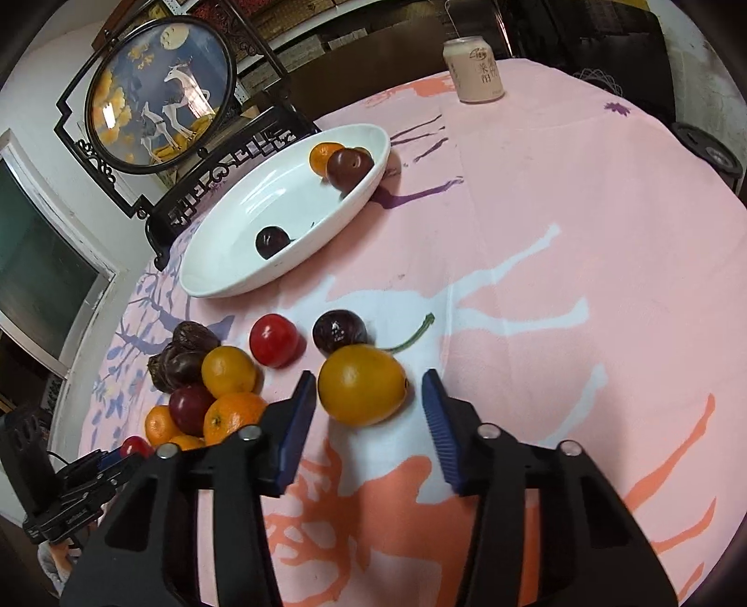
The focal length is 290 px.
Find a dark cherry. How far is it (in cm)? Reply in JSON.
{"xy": [273, 239], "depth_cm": 22.3}
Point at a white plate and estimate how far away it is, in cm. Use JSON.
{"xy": [284, 194], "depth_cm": 31.3}
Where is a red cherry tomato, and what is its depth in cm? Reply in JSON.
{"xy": [273, 338], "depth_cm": 15.7}
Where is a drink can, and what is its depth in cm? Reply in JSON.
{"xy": [473, 68], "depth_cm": 23.9}
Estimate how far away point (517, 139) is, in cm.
19.6
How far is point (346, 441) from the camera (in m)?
0.125
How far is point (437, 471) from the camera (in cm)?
10.1
